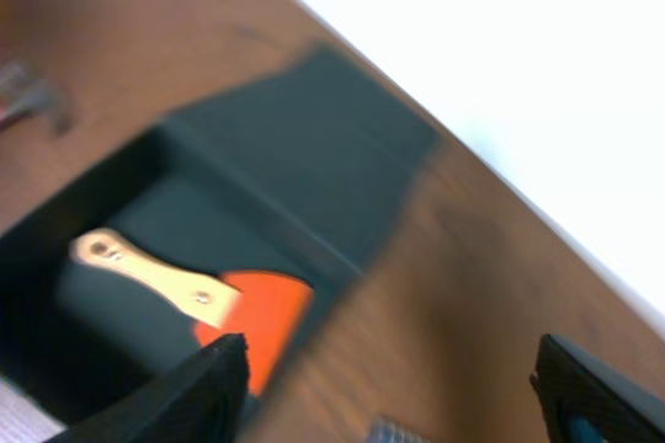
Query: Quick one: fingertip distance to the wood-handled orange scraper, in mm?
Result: 290 millimeters
